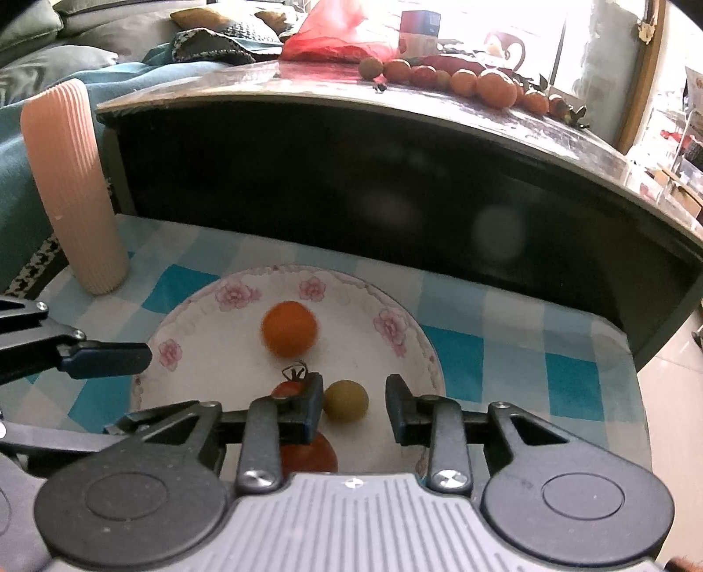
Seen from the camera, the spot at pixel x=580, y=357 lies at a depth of 8.9 inches.
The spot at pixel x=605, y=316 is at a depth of 9.7 inches.
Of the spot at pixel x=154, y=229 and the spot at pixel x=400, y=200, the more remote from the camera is the spot at pixel x=154, y=229.
